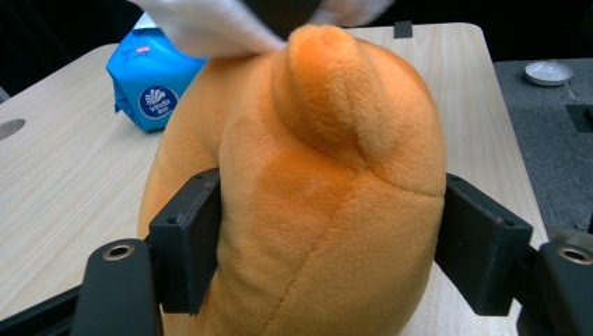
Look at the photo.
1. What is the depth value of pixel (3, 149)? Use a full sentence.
From the viewpoint of this photo, pixel (3, 149) is 32.0cm away.
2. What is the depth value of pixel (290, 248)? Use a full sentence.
From the viewpoint of this photo, pixel (290, 248) is 6.9cm away.
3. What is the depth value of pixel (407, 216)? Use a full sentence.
From the viewpoint of this photo, pixel (407, 216) is 6.9cm away.
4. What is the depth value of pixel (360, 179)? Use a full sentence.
From the viewpoint of this photo, pixel (360, 179) is 6.7cm away.
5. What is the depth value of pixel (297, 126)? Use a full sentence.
From the viewpoint of this photo, pixel (297, 126) is 6.8cm away.
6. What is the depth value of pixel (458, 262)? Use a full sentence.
From the viewpoint of this photo, pixel (458, 262) is 8.0cm away.
